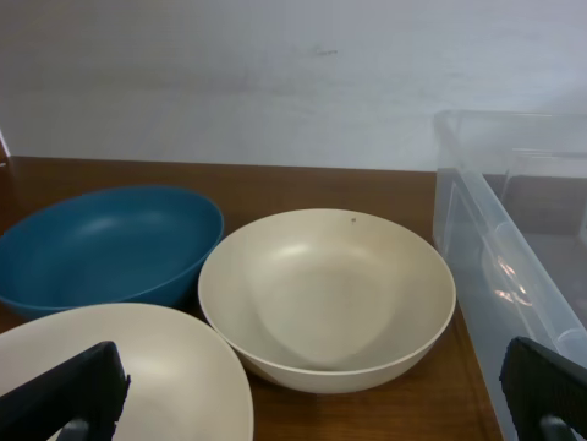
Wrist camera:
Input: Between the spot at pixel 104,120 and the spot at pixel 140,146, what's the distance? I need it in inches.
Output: 2.5
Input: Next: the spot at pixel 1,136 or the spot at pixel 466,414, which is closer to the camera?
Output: spot at pixel 466,414
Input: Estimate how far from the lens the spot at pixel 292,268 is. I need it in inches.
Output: 15.4
